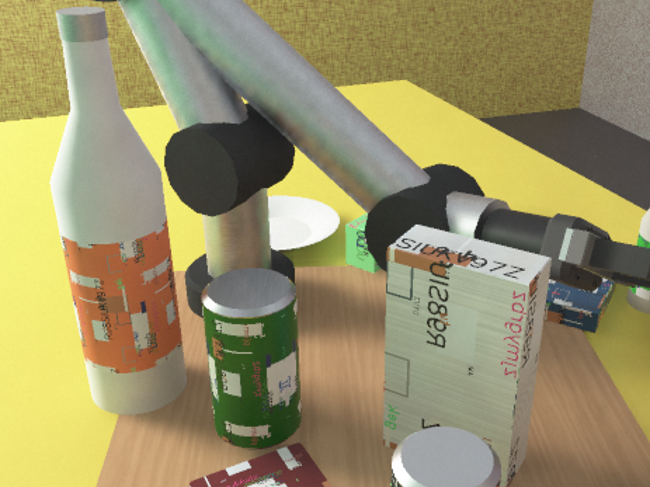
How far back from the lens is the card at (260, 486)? ~21.0 in
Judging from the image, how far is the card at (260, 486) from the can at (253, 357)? ~3.6 in
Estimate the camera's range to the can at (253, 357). ~20.8 in
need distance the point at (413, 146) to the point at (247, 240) ~20.6 in
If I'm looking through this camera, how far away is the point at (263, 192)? ~27.6 in
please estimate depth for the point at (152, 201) ~21.7 in
